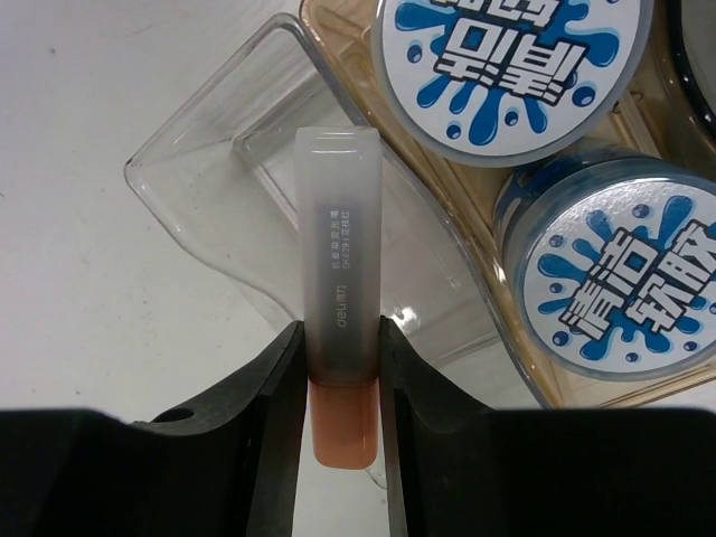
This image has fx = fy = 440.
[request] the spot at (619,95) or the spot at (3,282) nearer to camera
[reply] the spot at (619,95)
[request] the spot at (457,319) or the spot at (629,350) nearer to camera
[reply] the spot at (629,350)
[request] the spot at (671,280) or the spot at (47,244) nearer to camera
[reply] the spot at (671,280)
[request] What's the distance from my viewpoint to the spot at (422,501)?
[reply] 61 mm
